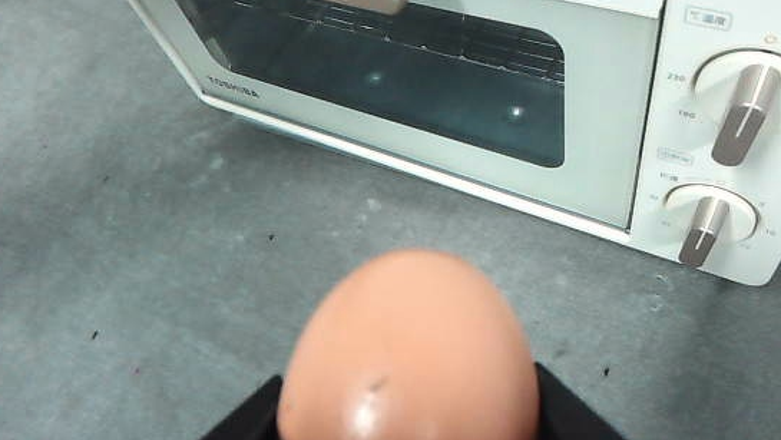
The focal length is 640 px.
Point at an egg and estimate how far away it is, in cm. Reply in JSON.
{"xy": [410, 402], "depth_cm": 8.8}
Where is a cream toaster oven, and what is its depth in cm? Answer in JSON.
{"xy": [619, 69], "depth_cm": 23.3}
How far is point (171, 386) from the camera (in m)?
0.369
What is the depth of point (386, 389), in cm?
8.9
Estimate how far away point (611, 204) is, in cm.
31.0
